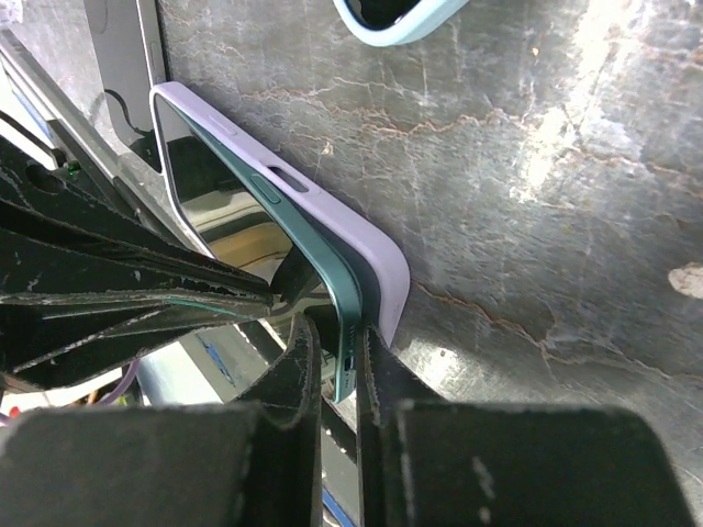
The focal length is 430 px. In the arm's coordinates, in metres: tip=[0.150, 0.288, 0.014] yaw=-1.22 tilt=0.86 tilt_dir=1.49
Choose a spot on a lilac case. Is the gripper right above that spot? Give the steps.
Lilac case: pixel (367, 240)
Spot straight below the gripper: (363, 312)
Error right in the picture ≈ 0.010 m
Error up in the picture ≈ 0.036 m
Picture right, in the arm's axes = (cos(yaw), sin(yaw)) = (cos(-1.22), sin(-1.22)) = (0.344, -0.939)
Picture up, in the arm's axes = (-sin(yaw), cos(yaw)) = (0.939, 0.344)
Move = error right · picture right + error up · picture up = 0.010 · (0.344, -0.939) + 0.036 · (0.939, 0.344) = (0.037, 0.003) m
New position = tip + move = (0.150, 0.288) + (0.037, 0.003) = (0.187, 0.291) m
Length of the move = √(0.037² + 0.003²) = 0.037 m
Lined up (within 0.02 m)? 0.037 ≥ 0.02, so no
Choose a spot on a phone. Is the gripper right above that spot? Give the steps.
Phone: pixel (245, 222)
Spot straight below the gripper: (363, 312)
Error right in the picture ≈ -0.061 m
Error up in the picture ≈ 0.018 m
Picture right, in the arm's axes = (cos(yaw), sin(yaw)) = (cos(-1.22), sin(-1.22)) = (0.344, -0.939)
Picture up, in the arm's axes = (-sin(yaw), cos(yaw)) = (0.939, 0.344)
Move = error right · picture right + error up · picture up = -0.061 · (0.344, -0.939) + 0.018 · (0.939, 0.344) = (-0.004, 0.063) m
New position = tip + move = (0.150, 0.288) + (-0.004, 0.063) = (0.146, 0.351) m
Length of the move = √((-0.004)² + 0.063²) = 0.063 m
Lined up (within 0.02 m)? 0.063 ≥ 0.02, so no
